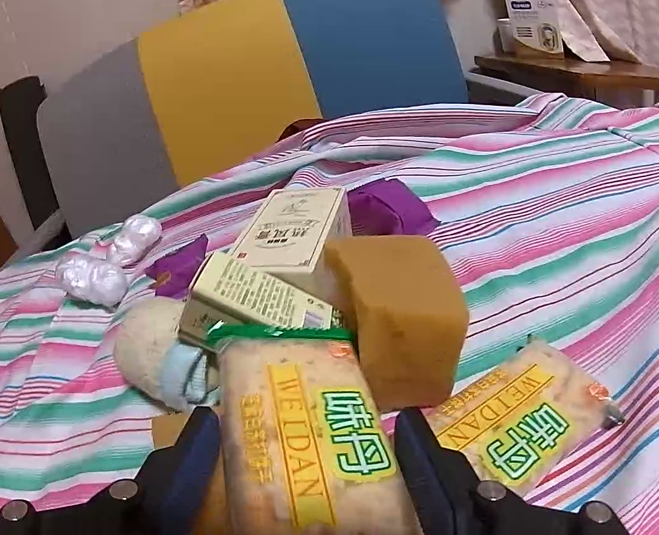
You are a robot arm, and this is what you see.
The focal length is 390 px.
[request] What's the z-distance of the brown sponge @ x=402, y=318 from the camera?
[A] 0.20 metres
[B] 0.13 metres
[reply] [B] 0.13 metres
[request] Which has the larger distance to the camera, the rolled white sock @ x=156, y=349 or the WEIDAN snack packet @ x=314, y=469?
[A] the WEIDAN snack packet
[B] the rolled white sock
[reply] [B] the rolled white sock
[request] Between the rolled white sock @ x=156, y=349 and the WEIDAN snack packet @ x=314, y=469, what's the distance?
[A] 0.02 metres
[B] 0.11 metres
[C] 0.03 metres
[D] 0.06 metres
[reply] [B] 0.11 metres
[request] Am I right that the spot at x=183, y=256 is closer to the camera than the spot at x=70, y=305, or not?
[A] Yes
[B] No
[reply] [A] Yes
